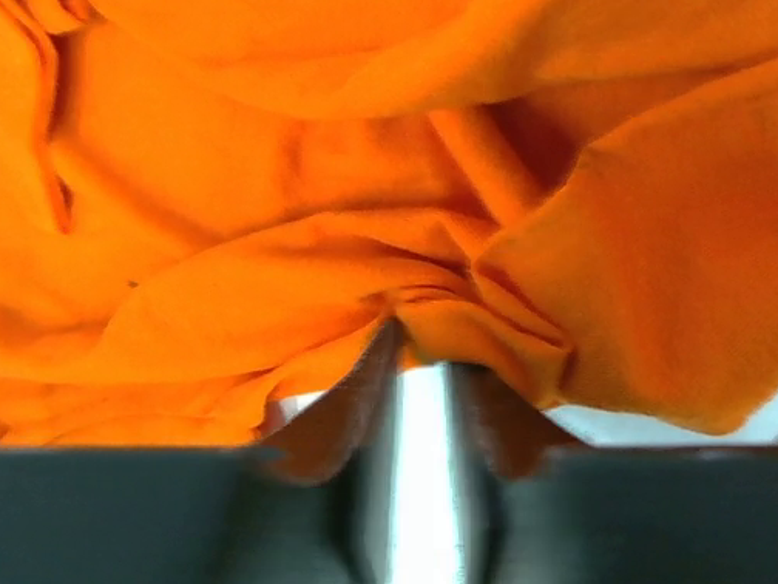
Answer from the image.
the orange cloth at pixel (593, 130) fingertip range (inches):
2.5
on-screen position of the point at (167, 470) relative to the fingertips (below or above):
below
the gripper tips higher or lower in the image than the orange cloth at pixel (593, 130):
lower
